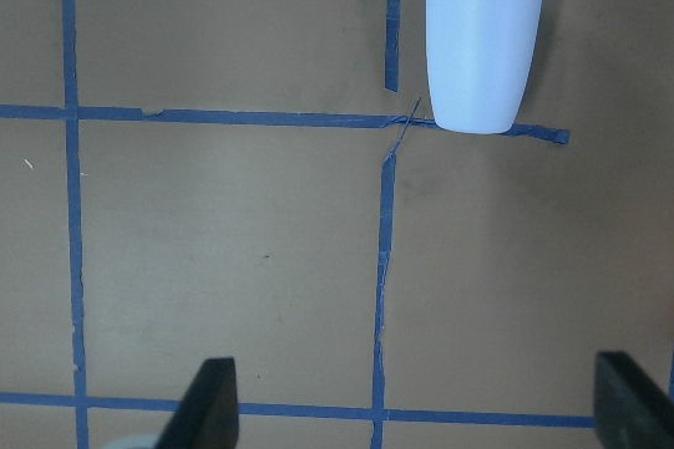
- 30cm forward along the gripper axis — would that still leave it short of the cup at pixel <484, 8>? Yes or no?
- No
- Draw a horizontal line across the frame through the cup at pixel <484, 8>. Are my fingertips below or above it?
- Below
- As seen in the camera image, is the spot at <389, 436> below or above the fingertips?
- Below
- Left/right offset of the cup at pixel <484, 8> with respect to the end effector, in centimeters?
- Right 5.8cm
